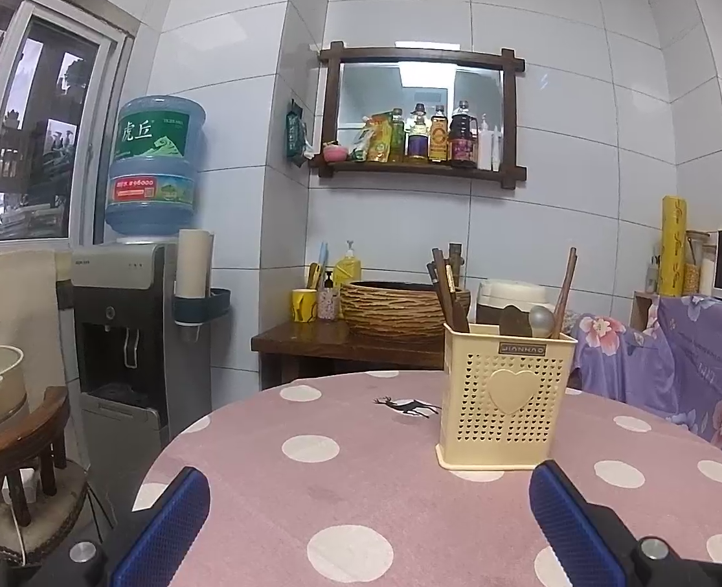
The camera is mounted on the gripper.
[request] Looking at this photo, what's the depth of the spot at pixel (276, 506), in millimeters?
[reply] Close to 317 millimeters.
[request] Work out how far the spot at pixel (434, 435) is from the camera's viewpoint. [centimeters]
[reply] About 48.7 centimeters from the camera.
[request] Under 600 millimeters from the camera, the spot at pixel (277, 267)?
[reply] no
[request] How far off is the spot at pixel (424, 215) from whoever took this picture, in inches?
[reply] The spot at pixel (424, 215) sits about 55.2 inches away.
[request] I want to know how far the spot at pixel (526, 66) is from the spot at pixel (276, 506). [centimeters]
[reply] Approximately 163.2 centimeters.
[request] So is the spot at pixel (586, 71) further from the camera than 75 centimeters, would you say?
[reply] yes
